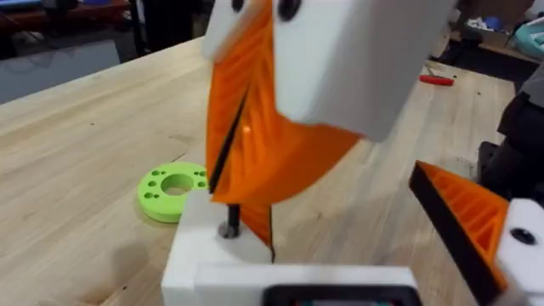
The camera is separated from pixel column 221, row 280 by 9.7 centimeters.
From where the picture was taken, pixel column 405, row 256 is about 34.5 centimeters away.
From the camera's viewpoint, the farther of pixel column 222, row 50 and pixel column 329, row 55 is pixel column 222, row 50.
